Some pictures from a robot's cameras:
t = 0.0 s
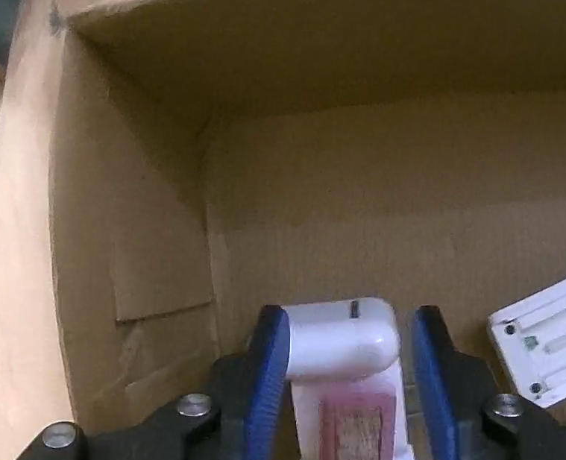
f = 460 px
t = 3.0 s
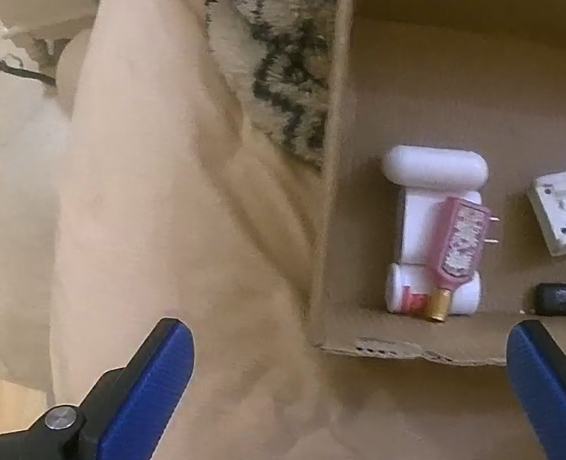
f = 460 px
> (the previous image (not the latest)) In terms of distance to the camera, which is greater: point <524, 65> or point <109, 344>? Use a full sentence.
Ranking point <524, 65> and point <109, 344> by depth, the farther comes out as point <524, 65>.
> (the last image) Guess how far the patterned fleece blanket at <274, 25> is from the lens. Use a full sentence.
The patterned fleece blanket at <274, 25> appears at a camera distance of 259 mm.
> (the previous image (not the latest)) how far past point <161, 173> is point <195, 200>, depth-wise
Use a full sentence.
Along the optical axis, point <195, 200> is offset behind point <161, 173> by 32 mm.
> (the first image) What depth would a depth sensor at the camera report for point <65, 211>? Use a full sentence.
The camera depth at point <65, 211> is 107 mm.
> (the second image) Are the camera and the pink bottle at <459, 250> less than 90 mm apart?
No.
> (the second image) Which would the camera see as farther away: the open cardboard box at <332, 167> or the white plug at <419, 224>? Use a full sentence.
Of the open cardboard box at <332, 167> and the white plug at <419, 224>, the one sitting further away is the white plug.
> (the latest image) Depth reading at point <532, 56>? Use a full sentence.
The picture puts point <532, 56> at a depth of 250 mm.
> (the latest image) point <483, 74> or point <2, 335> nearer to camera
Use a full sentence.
From the camera's viewpoint, the closer of point <483, 74> and point <2, 335> is point <483, 74>.
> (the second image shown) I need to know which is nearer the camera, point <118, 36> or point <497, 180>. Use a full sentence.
Between point <118, 36> and point <497, 180>, the lens is nearest to point <497, 180>.
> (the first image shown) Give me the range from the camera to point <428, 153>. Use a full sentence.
The distance from the camera to point <428, 153> is 187 mm.
